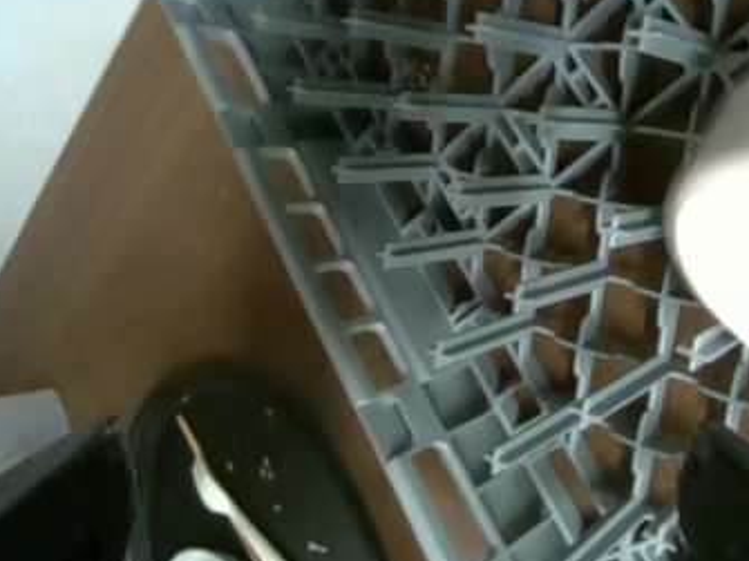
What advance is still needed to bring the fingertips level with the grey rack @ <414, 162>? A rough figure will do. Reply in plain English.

Measured along the approach axis, the fingertips are short of the grey rack @ <414, 162> by 33 cm.

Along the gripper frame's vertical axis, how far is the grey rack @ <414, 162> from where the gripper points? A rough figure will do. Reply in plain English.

For the arm to point straight at the grey rack @ <414, 162>, its up/down shift in the tool frame is 9 cm down.

